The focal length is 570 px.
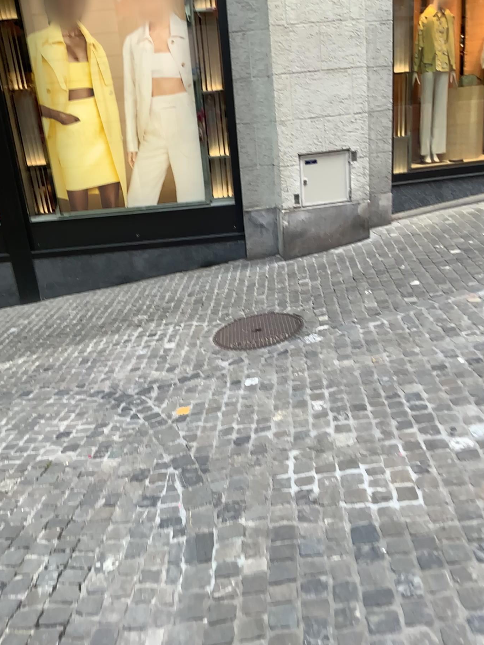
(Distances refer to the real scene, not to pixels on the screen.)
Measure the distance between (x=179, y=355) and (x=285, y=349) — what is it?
2.91 feet

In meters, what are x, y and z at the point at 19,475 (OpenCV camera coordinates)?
(-1.18, 0.81, 3.00)

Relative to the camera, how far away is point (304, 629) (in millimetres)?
1782

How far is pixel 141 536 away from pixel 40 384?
2.36 m

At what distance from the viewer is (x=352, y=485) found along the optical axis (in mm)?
2429

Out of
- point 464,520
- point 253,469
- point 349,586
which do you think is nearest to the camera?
point 349,586

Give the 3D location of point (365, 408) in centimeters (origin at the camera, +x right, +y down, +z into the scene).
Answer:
(67, 46, 305)

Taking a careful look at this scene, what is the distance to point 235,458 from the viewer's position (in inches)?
112

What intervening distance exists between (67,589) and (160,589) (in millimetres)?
357

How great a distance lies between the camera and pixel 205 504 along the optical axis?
2522mm

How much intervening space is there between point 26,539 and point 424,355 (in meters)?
2.44

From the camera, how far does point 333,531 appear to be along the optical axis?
218 centimetres

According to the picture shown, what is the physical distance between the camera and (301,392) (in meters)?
3.41

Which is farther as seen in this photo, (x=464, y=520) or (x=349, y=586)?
(x=464, y=520)

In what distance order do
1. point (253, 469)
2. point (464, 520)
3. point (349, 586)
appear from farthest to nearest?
point (253, 469) > point (464, 520) > point (349, 586)

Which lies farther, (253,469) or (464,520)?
(253,469)

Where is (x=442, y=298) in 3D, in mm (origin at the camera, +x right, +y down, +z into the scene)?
(1560, -181, 4385)

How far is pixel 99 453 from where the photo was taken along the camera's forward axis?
10.3 feet

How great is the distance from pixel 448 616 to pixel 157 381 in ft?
8.76

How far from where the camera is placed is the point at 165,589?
2.06 m

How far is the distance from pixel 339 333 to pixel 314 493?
1905 millimetres

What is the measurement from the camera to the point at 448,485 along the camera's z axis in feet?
7.54
